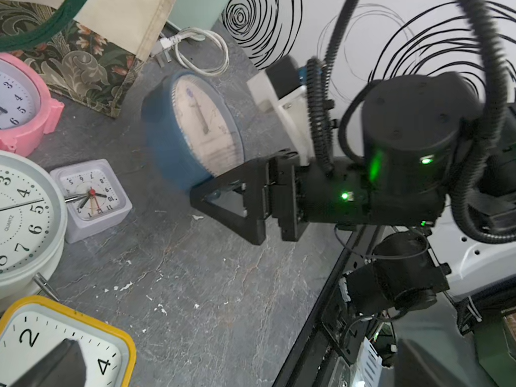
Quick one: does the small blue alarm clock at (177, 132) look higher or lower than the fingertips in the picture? The small blue alarm clock at (177, 132) is higher in the picture.
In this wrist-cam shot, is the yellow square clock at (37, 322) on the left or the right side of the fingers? Left, that's it.
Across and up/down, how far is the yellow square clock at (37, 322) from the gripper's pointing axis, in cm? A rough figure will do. To line the gripper up with the yellow square clock at (37, 322) in its own frame, it should move 14 centimetres to the left and 11 centimetres down.
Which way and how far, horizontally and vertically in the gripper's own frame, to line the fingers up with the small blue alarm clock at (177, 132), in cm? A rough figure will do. Move 5 centimetres to the left and 2 centimetres down.
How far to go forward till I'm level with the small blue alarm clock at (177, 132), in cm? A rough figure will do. It's 20 centimetres.
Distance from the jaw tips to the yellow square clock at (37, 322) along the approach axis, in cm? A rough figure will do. About 10 centimetres.
